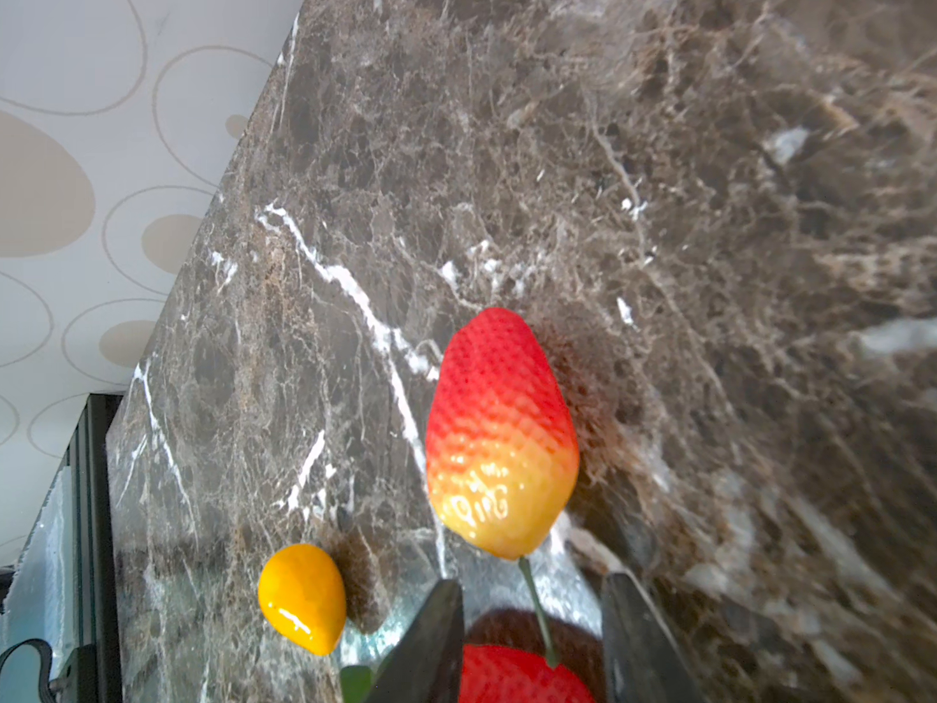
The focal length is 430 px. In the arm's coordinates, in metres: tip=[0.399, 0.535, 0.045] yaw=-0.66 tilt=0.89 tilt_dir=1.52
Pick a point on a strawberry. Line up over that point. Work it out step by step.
Strawberry: at (501, 433)
Where the gripper would land: (575, 576)
Error right in the picture ≈ -0.002 m
Error up in the picture ≈ 0.033 m
Picture right, in the arm's axes = (cos(yaw), sin(yaw)) = (cos(-0.66), sin(-0.66)) = (0.790, -0.613)
Picture up, in the arm's axes = (-sin(yaw), cos(yaw)) = (0.613, 0.790)
Move = error right × picture right + error up × picture up = -0.002 × (0.790, -0.613) + 0.033 × (0.613, 0.790) = (0.019, 0.027) m
Goal = tip + move = (0.399, 0.535) + (0.019, 0.027) = (0.418, 0.562) m
Distance to move = √(0.019² + 0.027²) = 0.033 m
Lined up already (within 0.02 m)? 0.033 ≥ 0.02, so no
